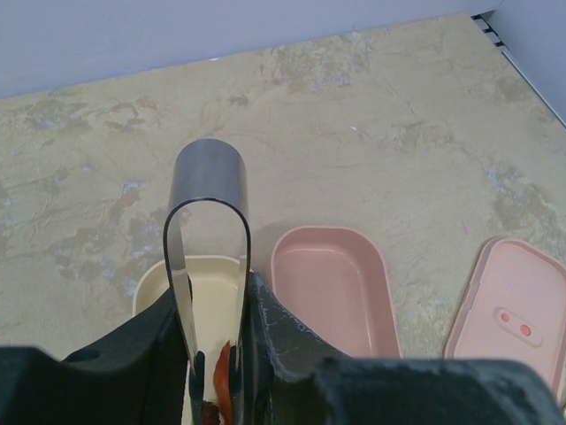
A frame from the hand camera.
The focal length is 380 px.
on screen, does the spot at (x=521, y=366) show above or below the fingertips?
The spot at (x=521, y=366) appears below the fingertips in the photo.
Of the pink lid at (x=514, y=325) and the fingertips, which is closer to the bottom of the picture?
The pink lid at (x=514, y=325) is nearer the bottom of the picture than the fingertips.
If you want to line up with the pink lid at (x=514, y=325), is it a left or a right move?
The lateral correction needed for the pink lid at (x=514, y=325) is to the right.
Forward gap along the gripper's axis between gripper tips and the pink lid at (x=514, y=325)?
Along the tool axis, the pink lid at (x=514, y=325) sits beyond the tool tip by 8.0cm.
